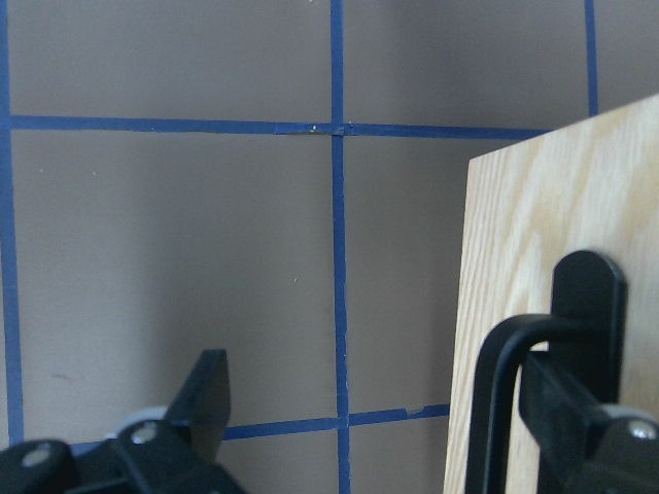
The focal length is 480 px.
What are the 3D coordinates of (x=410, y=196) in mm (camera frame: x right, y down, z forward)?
(60, -41, 402)

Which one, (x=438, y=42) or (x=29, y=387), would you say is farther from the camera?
(x=438, y=42)

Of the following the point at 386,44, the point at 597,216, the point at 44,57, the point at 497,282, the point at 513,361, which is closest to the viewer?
the point at 513,361

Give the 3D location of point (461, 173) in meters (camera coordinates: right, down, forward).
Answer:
(0.106, -0.062, 0.412)

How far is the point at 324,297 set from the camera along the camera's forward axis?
389 millimetres

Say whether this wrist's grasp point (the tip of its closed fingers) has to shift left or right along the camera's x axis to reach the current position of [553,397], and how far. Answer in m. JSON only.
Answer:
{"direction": "right", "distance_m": 0.042}

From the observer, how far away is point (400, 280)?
402mm

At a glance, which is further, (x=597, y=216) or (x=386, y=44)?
(x=386, y=44)

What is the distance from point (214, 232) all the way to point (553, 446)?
0.30 metres

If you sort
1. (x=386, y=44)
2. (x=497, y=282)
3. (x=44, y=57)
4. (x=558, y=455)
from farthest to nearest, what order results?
(x=386, y=44), (x=44, y=57), (x=497, y=282), (x=558, y=455)

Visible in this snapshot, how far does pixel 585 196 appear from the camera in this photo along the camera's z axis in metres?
0.18

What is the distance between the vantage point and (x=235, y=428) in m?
0.38

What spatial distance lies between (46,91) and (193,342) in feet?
0.69

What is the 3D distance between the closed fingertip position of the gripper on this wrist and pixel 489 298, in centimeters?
10.0

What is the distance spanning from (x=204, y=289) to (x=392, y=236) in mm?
157

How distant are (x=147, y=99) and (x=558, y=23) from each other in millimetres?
358

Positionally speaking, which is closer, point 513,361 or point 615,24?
point 513,361

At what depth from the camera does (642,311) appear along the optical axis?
0.15 meters

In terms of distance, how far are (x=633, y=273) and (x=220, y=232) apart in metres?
0.29

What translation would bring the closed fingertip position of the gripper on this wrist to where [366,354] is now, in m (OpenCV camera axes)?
(0.012, 0.051, 0.238)

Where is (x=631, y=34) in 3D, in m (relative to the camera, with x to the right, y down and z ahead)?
(0.274, -0.197, 0.446)

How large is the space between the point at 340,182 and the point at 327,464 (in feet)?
0.75

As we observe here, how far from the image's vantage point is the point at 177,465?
0.287ft

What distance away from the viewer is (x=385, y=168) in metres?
0.40

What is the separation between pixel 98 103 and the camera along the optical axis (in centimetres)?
35.3

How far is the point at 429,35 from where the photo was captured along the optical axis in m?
0.40

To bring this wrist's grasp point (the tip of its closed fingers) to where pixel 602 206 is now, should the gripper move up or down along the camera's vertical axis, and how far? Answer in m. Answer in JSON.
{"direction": "up", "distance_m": 0.052}
